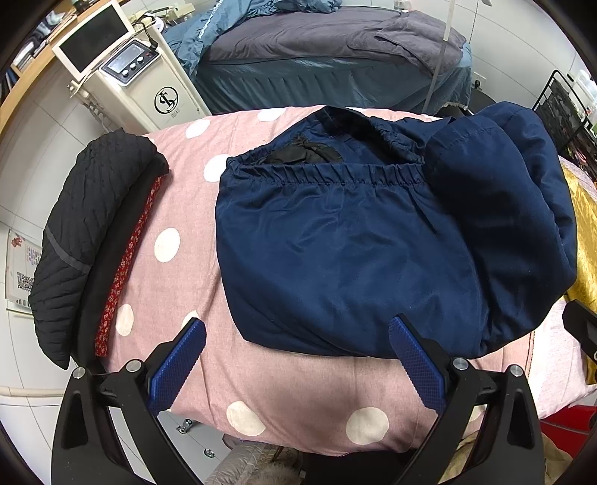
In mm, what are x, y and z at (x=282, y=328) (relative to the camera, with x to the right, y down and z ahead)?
(-17, 89, 248)

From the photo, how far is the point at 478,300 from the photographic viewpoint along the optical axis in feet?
0.500

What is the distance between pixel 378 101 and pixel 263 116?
0.588 metres

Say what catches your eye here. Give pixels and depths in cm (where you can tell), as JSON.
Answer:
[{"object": "pink polka-dot bed cover", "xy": [299, 384], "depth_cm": 29.1}, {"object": "black quilted garment", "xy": [86, 231]}]

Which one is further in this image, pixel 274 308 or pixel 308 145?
pixel 308 145

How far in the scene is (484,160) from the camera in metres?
0.133

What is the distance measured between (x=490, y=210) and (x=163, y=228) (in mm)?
520

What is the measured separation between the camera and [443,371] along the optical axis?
0.205 feet

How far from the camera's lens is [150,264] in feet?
1.291

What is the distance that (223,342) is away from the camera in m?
0.326

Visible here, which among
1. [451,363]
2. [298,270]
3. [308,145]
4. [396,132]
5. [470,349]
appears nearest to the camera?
[451,363]

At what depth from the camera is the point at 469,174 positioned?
0.489 feet

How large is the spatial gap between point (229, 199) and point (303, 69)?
0.861 metres

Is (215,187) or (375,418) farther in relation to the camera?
(215,187)

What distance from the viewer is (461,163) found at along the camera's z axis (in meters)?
0.156

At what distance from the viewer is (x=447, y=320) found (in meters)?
0.158

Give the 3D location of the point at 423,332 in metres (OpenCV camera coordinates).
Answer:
(0.107, 0.071, 0.166)

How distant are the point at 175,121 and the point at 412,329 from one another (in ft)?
4.058
